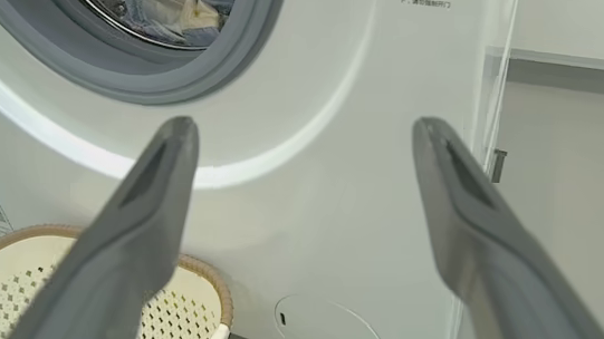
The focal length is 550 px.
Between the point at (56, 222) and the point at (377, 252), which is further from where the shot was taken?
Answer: point at (56, 222)
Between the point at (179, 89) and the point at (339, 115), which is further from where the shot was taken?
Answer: point at (179, 89)
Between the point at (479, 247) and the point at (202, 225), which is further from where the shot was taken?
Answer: point at (202, 225)
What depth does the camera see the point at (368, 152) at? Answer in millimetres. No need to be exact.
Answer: 385
